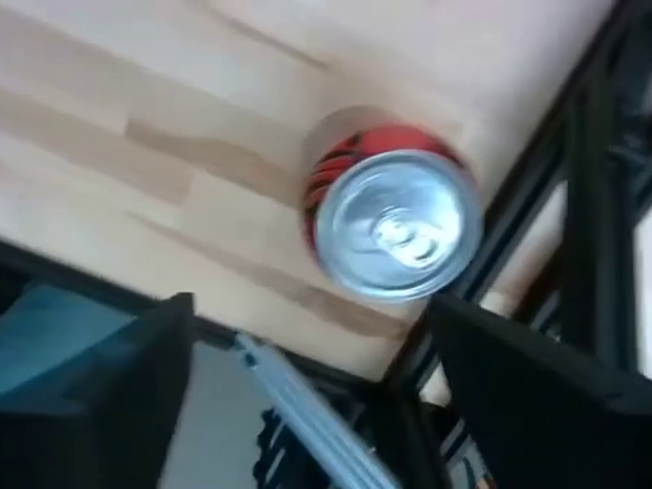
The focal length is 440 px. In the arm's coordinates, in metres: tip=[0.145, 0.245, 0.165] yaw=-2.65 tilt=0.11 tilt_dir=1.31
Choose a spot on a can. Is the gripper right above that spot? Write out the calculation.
Can: pixel (391, 209)
Going straight down, the gripper lands at: (323, 227)
Offset right in the image: about 0.023 m
Offset up in the image: about 0.007 m
Image right, in the arm's axes = (cos(yaw), sin(yaw)) = (cos(-2.65), sin(-2.65)) = (-0.882, -0.472)
Image up, in the arm's axes = (-sin(yaw), cos(yaw)) = (0.472, -0.882)
Move = offset right * image right + offset up * image up = 0.023 * (-0.882, -0.472) + 0.007 * (0.472, -0.882) = (-0.017, -0.017) m
New position = tip + move = (0.145, 0.245) + (-0.017, -0.017) = (0.128, 0.228) m
Length of the move = sqrt((-0.017)^2 + (-0.017)^2) = 0.024 m
Lined up (within 0.02 m)? 0.024 >= 0.02, so no
